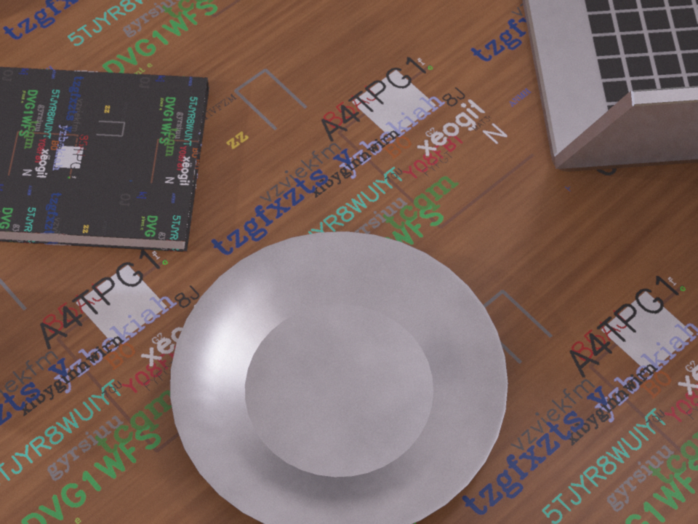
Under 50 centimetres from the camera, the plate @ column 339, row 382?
no

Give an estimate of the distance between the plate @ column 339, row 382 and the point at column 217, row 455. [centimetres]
8.7 centimetres

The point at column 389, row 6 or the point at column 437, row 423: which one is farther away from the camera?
the point at column 389, row 6

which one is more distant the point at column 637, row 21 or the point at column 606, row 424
the point at column 637, row 21

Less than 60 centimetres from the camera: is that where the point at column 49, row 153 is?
no

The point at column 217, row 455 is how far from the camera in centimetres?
81.1 centimetres

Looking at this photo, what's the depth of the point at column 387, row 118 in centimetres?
94.5 centimetres

